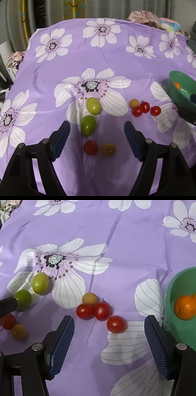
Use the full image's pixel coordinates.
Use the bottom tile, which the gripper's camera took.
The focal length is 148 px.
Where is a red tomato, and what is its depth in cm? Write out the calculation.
Position in the image: (116, 324)
Edge pixels: (106, 324), (127, 324)
Apparent span = 127 - 106 = 21 px
Real span ≈ 3.1 cm
Distance = focal length × real span / apparent span = 148 × 3.1 / 21 = 21.8 cm
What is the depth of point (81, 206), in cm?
56.2
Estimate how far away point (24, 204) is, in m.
0.584
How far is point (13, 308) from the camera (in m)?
0.147
